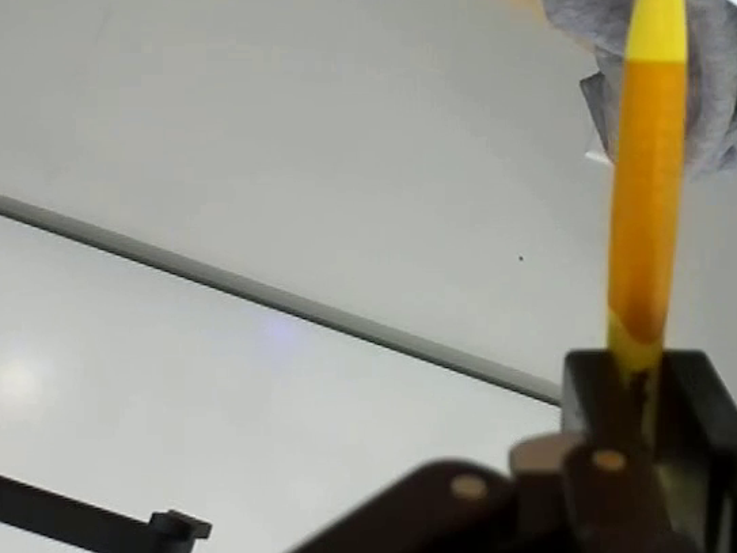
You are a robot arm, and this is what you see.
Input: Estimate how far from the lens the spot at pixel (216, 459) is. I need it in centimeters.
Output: 144.5 cm
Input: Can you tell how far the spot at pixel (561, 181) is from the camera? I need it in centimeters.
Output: 143.1 cm
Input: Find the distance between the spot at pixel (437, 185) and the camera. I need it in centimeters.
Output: 144.3 cm
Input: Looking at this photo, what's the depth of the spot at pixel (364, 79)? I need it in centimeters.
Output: 145.5 cm
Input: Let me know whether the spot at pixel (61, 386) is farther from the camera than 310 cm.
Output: no
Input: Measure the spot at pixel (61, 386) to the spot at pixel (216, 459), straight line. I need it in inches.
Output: 9.6 in
